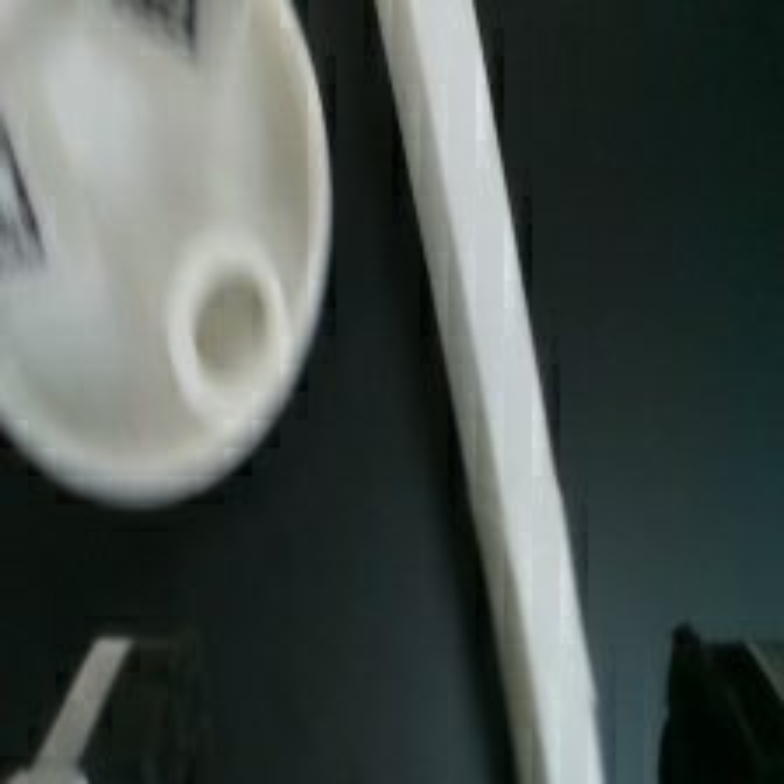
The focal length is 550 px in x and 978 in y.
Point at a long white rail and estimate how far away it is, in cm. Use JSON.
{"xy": [484, 386], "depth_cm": 18.3}
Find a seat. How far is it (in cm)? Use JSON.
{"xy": [141, 211], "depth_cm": 16.9}
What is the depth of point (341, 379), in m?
0.198
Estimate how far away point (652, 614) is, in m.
0.247
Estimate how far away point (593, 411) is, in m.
0.232
